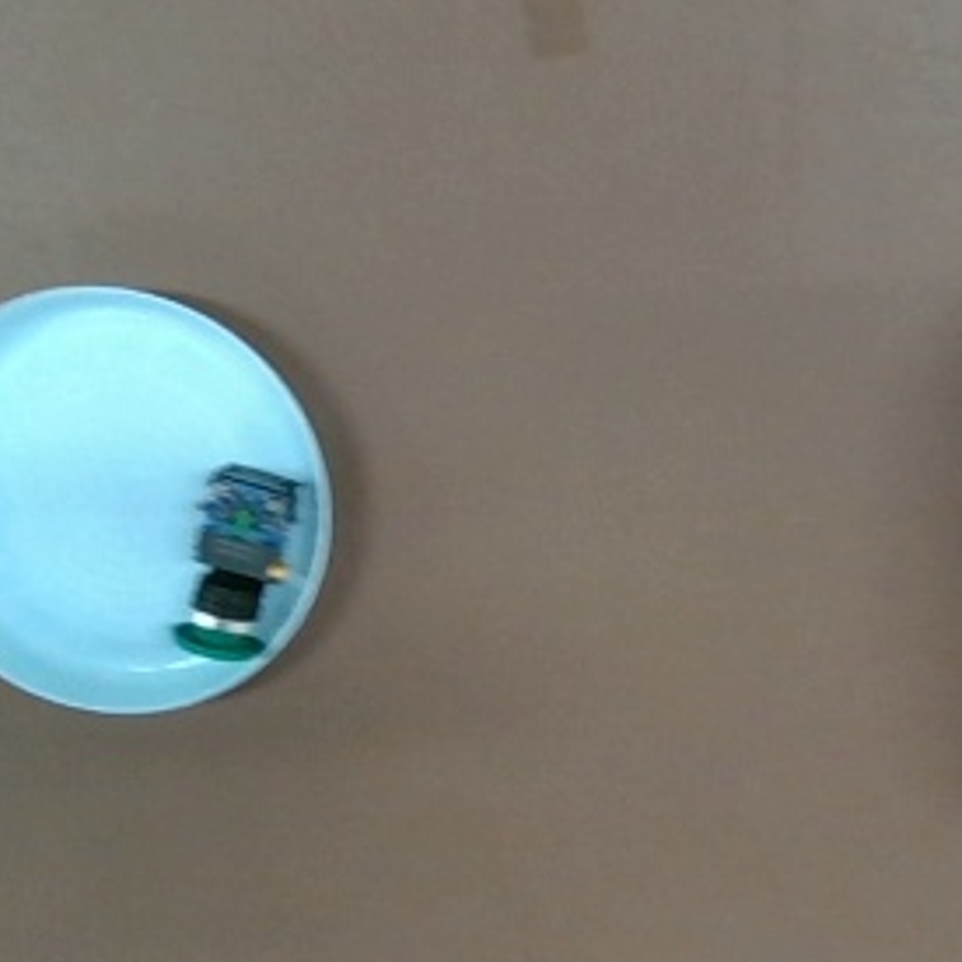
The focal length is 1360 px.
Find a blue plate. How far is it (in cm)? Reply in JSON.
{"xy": [61, 432], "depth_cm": 58.4}
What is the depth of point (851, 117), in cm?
55.7
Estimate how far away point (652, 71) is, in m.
0.55
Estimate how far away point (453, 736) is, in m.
0.61
